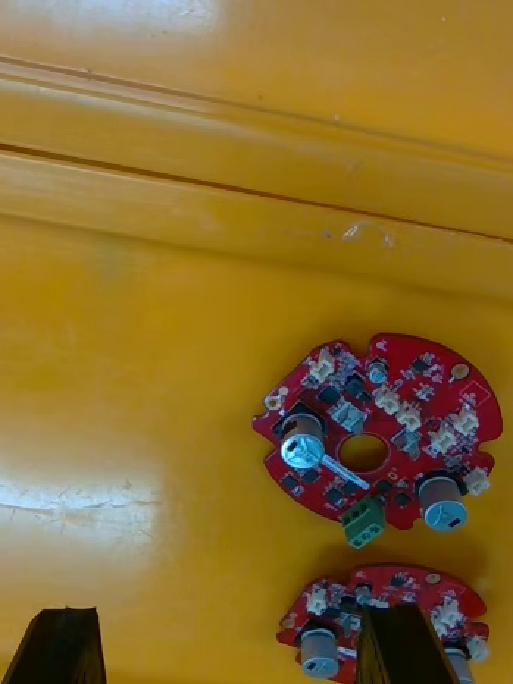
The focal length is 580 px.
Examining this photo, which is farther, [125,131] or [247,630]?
[247,630]

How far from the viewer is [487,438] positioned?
0.223 meters

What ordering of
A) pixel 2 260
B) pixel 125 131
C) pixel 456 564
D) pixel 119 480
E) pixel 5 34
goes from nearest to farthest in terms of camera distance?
pixel 125 131 < pixel 5 34 < pixel 2 260 < pixel 119 480 < pixel 456 564

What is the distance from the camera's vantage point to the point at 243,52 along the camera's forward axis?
0.186 metres

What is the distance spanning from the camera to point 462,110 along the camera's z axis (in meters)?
0.195

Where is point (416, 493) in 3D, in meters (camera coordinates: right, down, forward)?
(0.065, 0.062, 0.237)

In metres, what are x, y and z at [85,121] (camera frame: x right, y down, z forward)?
(-0.039, -0.051, 0.132)

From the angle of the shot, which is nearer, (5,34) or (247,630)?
(5,34)

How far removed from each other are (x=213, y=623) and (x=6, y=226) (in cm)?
20.0

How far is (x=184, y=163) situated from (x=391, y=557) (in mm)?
200

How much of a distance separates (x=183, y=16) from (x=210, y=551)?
20.9 centimetres

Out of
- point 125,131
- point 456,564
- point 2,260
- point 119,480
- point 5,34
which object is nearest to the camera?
point 125,131

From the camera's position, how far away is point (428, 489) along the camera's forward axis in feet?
0.753

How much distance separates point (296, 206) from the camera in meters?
0.140

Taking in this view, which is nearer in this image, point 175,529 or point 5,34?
point 5,34

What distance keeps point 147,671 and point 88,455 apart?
0.415 ft

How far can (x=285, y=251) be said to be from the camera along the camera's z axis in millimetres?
145

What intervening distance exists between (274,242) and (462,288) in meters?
0.050

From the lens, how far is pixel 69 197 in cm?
13.7

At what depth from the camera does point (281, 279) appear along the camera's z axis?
21.3cm

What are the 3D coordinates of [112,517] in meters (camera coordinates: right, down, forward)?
(-0.063, 0.076, 0.247)

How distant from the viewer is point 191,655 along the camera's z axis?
277 millimetres

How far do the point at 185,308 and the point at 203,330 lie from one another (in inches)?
0.42
